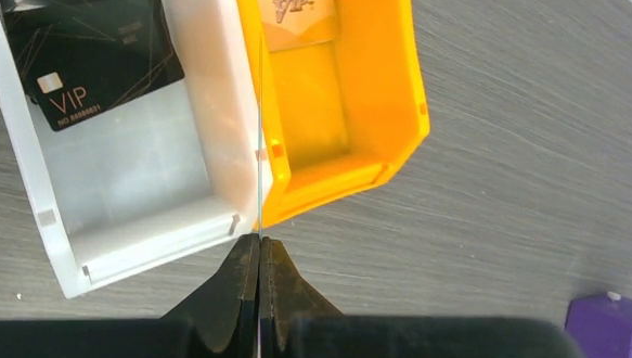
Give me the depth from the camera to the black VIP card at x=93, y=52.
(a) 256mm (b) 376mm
a
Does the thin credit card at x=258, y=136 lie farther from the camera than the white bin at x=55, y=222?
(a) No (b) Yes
b
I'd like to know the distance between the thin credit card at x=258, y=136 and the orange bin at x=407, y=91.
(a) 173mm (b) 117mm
b
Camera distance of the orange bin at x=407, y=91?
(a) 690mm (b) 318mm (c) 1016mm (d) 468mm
b
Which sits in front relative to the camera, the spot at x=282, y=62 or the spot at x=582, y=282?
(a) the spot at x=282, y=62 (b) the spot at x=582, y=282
a
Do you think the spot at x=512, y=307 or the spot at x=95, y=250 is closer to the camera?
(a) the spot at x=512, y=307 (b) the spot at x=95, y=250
b
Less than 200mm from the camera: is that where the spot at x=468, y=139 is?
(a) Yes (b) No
b
